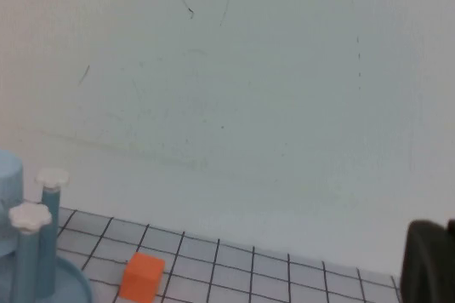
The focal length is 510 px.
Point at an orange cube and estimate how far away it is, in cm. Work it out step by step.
Location: (142, 275)
Edge pixels: (124, 273), (158, 283)
Size in pixels = √((158 − 124)² + (283 − 273)²) = 35 px
Physical size ≈ 3.7 cm
Distance from the camera = focal length × physical size ÷ size in pixels = 510 × 3.7 ÷ 35 = 53.9 cm
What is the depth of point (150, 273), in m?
0.545
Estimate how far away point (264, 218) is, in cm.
67.7
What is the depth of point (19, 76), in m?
0.619
